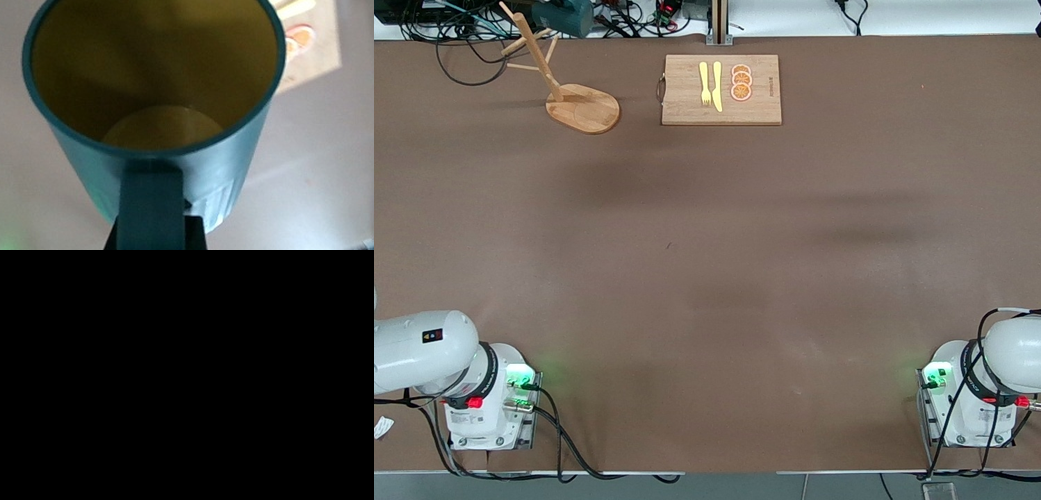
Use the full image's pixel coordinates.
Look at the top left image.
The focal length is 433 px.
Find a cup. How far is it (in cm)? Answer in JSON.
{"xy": [155, 77], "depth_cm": 19.1}
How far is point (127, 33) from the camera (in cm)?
16.8
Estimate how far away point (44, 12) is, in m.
0.140
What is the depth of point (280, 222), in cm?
121.0
